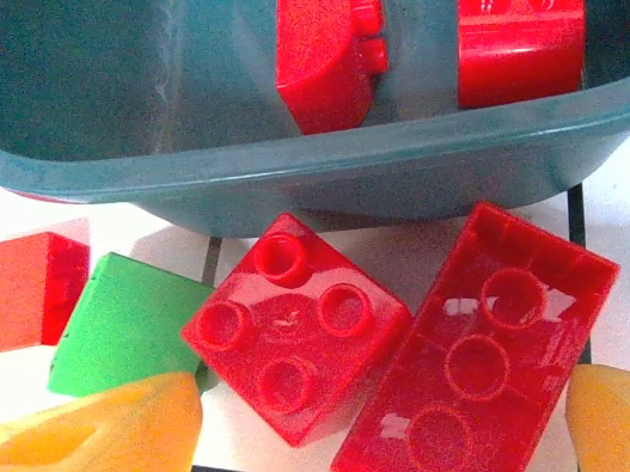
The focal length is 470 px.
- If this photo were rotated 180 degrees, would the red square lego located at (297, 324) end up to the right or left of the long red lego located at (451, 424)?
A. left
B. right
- B. right
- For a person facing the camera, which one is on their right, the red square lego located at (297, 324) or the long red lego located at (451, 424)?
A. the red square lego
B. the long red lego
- A. the red square lego
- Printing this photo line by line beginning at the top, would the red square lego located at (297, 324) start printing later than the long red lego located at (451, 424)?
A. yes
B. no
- B. no
